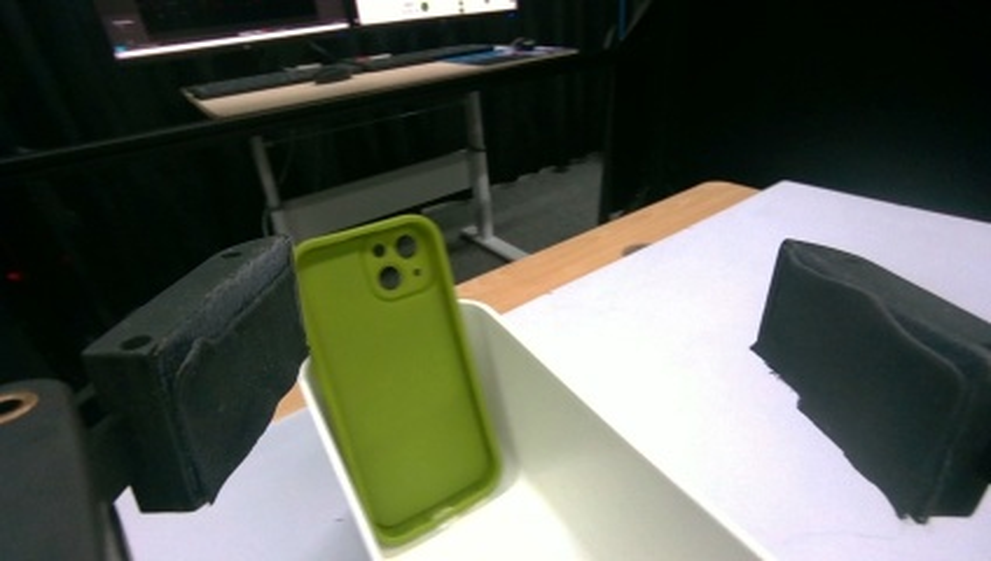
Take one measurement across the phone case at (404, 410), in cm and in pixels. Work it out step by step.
True span ≈ 15.5 cm
Edge pixels: (358, 229), (435, 528)
Apparent span = √((435 − 358)² + (528 − 229)²) = 309 px
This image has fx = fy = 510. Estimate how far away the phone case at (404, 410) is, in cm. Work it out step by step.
Distance from the camera = focal length × true span / apparent span = 510 × 15.5 / 309 = 25.6 cm
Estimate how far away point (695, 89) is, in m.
1.468
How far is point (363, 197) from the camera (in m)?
1.775
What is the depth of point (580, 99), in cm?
264.3
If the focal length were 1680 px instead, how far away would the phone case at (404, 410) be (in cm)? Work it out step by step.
Distance from the camera = focal length × true span / apparent span = 1680 × 15.5 / 309 = 84.3 cm
